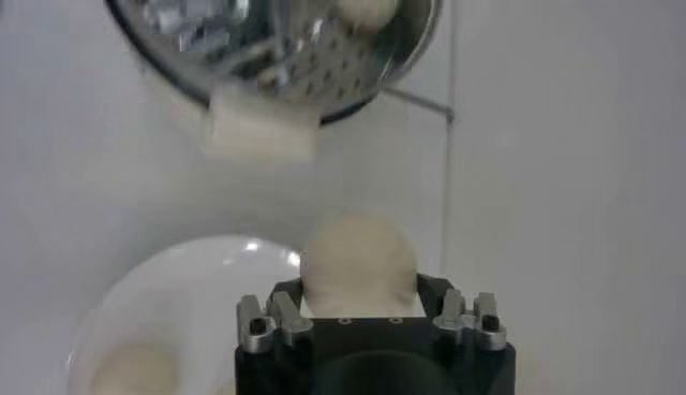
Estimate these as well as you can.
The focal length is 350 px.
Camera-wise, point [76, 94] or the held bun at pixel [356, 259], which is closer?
the held bun at pixel [356, 259]
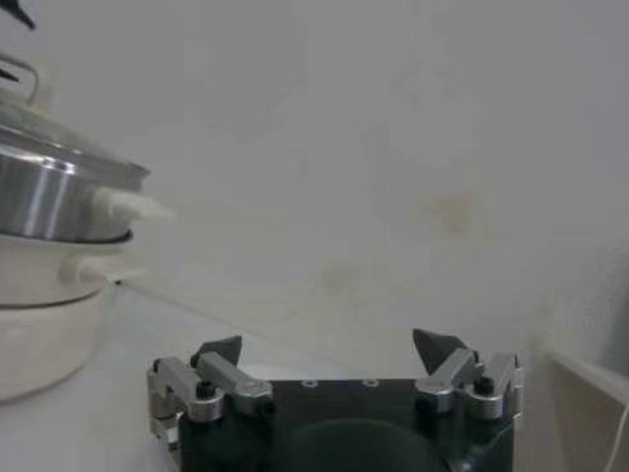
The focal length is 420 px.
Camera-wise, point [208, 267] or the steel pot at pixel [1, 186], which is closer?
the steel pot at pixel [1, 186]
